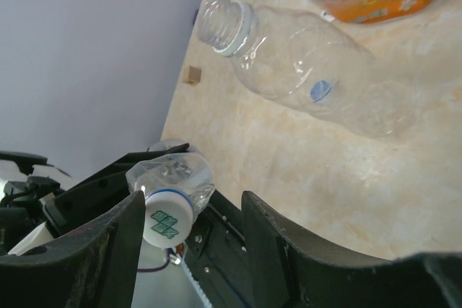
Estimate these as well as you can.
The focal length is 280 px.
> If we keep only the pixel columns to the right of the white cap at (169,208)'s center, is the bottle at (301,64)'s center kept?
Yes
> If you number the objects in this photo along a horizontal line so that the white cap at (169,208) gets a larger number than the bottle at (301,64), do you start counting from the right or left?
Right
